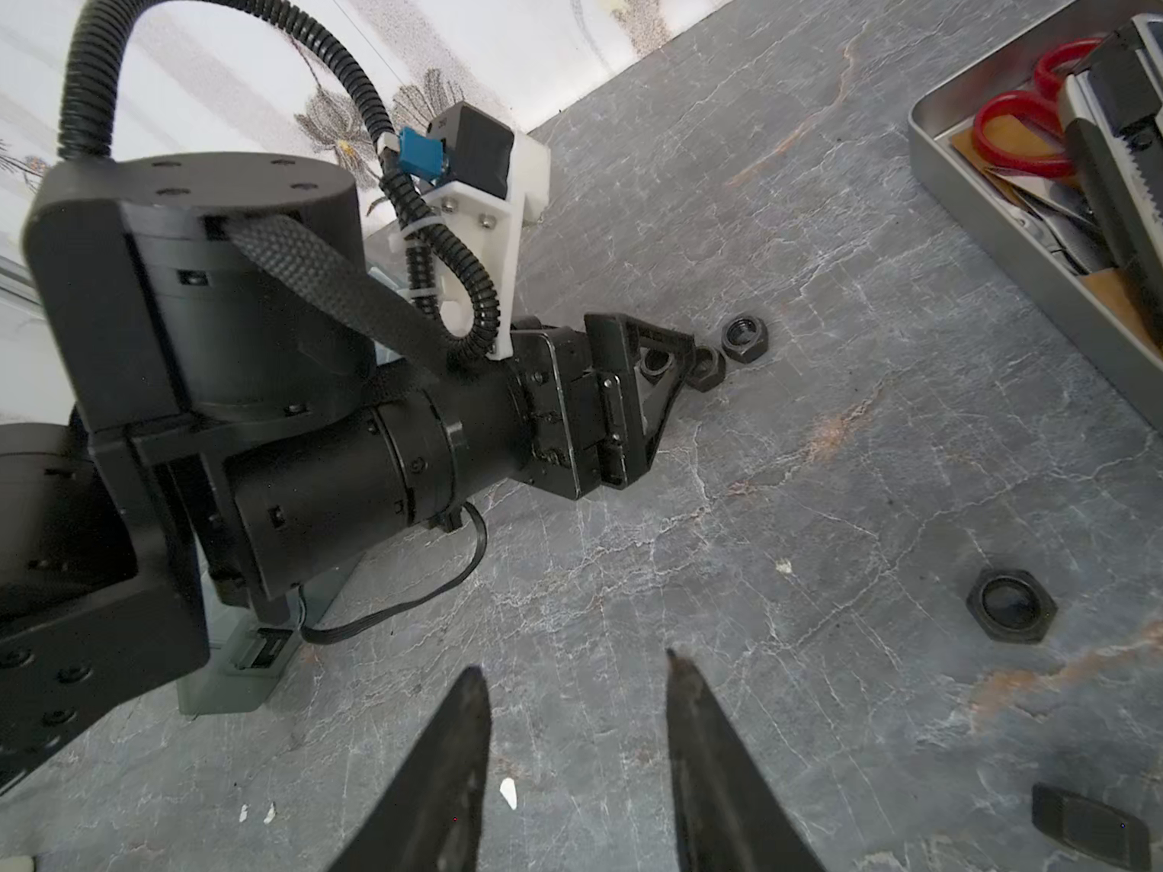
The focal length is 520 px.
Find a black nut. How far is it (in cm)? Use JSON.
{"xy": [1010, 604], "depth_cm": 17.3}
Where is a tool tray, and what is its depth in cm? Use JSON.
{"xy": [1066, 302], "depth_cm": 18.6}
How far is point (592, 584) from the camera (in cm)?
26.4
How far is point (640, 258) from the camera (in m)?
0.338
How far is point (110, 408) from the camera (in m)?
0.123
